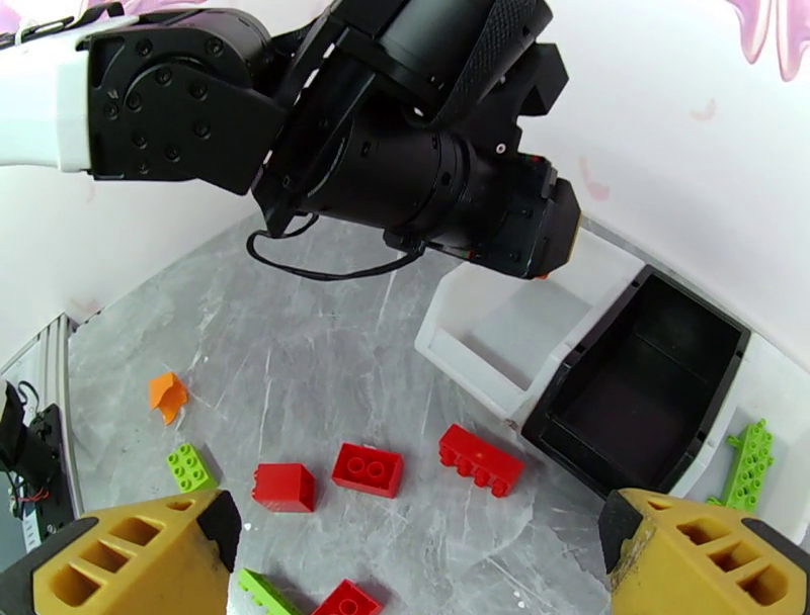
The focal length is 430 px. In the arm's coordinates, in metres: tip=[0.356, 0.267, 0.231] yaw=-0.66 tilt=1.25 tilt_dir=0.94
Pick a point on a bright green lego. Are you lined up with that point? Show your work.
Bright green lego: pixel (192, 474)
Where the gripper would land if lowered vertically: (447, 596)
Error right in the image ~ -0.216 m
Error up in the image ~ 0.087 m
Image right, in the arm's axes = (cos(yaw), sin(yaw)) = (cos(-0.66), sin(-0.66)) = (0.790, -0.613)
Image up, in the arm's axes = (-sin(yaw), cos(yaw)) = (0.613, 0.790)
Move = error right * image right + error up * image up = -0.216 * (0.790, -0.613) + 0.087 * (0.613, 0.790) = (-0.117, 0.201) m
Goal = tip + move = (0.356, 0.267) + (-0.117, 0.201) = (0.239, 0.468) m
Length of the move = sqrt((-0.117)**2 + 0.201**2) = 0.233 m
Lined up (within 0.02 m)? 0.233 >= 0.02, so no
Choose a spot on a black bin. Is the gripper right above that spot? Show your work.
Black bin: pixel (626, 413)
Where the gripper would land if lowered vertically: (447, 596)
Error right in the image ~ 0.162 m
Error up in the image ~ 0.134 m
Image right, in the arm's axes = (cos(yaw), sin(yaw)) = (cos(-0.66), sin(-0.66)) = (0.790, -0.613)
Image up, in the arm's axes = (-sin(yaw), cos(yaw)) = (0.613, 0.790)
Move = error right * image right + error up * image up = 0.162 * (0.790, -0.613) + 0.134 * (0.613, 0.790) = (0.210, 0.007) m
Goal = tip + move = (0.356, 0.267) + (0.210, 0.007) = (0.566, 0.274) m
Length of the move = sqrt(0.210**2 + 0.007**2) = 0.210 m
Lined up (within 0.02 m)? 0.210 >= 0.02, so no
